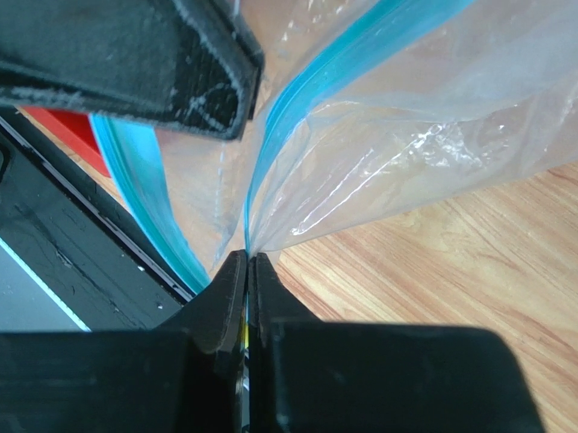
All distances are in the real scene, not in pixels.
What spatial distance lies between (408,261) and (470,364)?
28.4 centimetres

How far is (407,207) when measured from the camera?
297mm

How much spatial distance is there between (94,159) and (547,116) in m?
0.310

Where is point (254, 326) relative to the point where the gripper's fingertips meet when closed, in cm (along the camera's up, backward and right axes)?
(-0.7, 6.6, 1.0)

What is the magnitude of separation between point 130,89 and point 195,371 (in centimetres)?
4.4

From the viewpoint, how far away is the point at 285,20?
29.0cm

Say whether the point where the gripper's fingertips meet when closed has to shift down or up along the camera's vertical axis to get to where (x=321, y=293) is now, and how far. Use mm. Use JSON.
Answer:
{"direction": "down", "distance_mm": 49}

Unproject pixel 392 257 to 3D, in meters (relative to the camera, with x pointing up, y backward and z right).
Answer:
(-0.031, -0.310, 0.079)

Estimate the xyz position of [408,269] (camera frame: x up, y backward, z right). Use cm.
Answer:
(-4.0, -30.9, 9.0)

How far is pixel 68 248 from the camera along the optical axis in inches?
16.15

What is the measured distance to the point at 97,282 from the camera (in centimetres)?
40.7

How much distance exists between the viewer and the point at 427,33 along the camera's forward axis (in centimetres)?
27.5

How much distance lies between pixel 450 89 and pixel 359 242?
126mm

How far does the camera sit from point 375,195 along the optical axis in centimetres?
29.9

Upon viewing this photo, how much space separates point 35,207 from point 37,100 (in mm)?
436

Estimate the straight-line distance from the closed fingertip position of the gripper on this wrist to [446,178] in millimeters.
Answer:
188

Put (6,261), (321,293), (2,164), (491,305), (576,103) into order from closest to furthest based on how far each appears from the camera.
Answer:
1. (576,103)
2. (491,305)
3. (321,293)
4. (2,164)
5. (6,261)

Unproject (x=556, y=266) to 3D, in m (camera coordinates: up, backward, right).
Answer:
(-0.033, -0.279, 0.178)

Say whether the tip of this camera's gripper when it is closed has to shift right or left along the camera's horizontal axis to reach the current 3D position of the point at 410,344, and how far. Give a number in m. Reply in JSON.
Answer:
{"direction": "right", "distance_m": 0.028}

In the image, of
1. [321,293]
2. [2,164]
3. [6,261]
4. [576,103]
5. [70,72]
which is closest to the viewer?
[70,72]

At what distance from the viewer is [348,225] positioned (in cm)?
31.4

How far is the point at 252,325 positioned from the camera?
0.278 ft

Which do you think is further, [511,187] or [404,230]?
[404,230]

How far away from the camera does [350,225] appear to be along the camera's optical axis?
31.3 cm

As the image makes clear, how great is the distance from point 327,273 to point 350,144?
0.355ft

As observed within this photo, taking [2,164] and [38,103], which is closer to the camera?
[38,103]

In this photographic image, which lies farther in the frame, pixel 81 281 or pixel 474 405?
pixel 81 281
